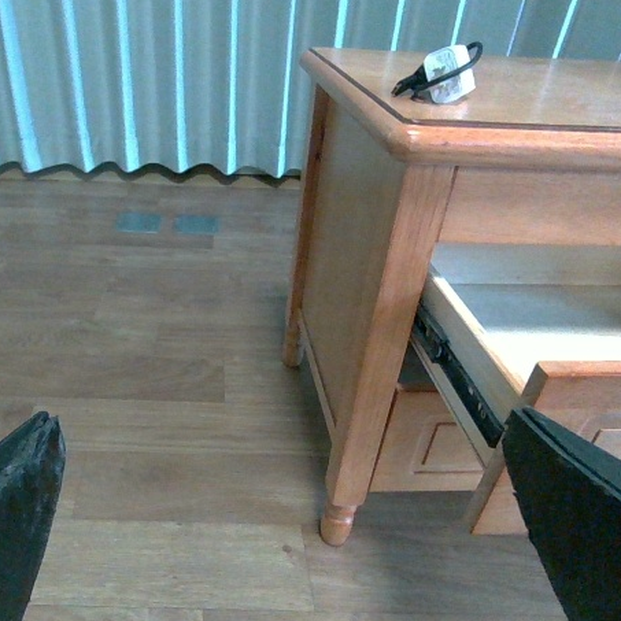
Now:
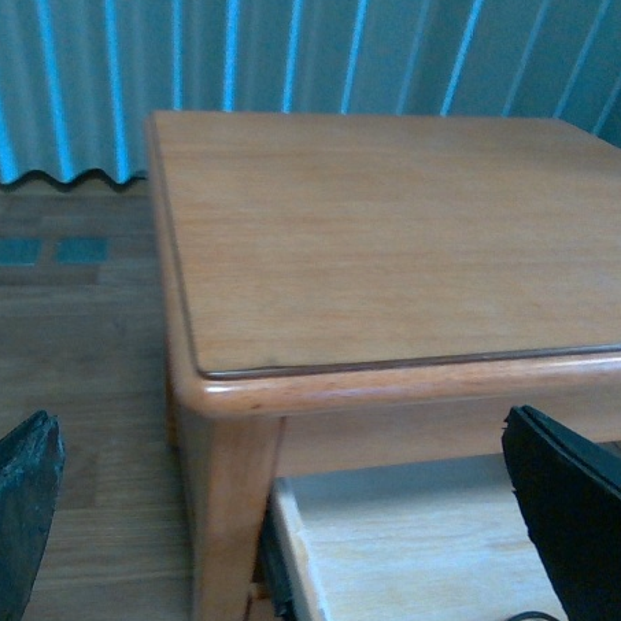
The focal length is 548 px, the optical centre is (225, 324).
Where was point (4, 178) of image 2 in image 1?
[128, 167]
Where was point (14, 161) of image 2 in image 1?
[137, 153]
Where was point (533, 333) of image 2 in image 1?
out of view
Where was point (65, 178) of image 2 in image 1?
[180, 169]
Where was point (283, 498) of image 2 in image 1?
[437, 277]
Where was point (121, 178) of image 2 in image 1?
[229, 170]
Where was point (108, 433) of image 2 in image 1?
[232, 353]
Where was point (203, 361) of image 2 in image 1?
[405, 116]
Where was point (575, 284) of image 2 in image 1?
out of view
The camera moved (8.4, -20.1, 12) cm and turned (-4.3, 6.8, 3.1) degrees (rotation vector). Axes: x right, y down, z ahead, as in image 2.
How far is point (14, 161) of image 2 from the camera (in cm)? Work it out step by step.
In image 1: (137, 153)
Lens distortion: small
With the camera's turn undone = (137, 153) rotated by (4.3, -6.8, -3.1) degrees = (54, 108)
Parallax in y = 108 - 161 = -53 px
Pixels from centre = 108 - 324 = -216 px
Depth = (focal length · move down - pixels from centre · move ahead) / parallax = (548 · (-20.1) - (-216) · 12) / (-53) = (-11014.8 - (-2592)) / (-53) = -8422.8 / (-53) = 158.9 cm
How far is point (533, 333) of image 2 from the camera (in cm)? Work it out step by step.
In image 1: out of view, so can't triangulate
Depth ≈ 31.0 cm
